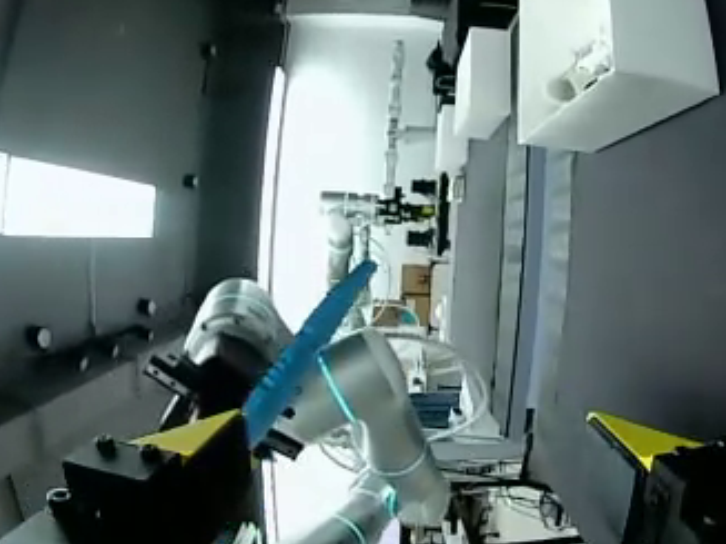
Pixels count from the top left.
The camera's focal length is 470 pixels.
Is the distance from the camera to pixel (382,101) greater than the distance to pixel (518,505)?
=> Yes.
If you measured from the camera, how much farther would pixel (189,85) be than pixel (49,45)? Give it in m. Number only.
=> 2.06
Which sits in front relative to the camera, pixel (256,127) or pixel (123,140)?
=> pixel (123,140)
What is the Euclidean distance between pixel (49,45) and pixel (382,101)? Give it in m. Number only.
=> 3.23
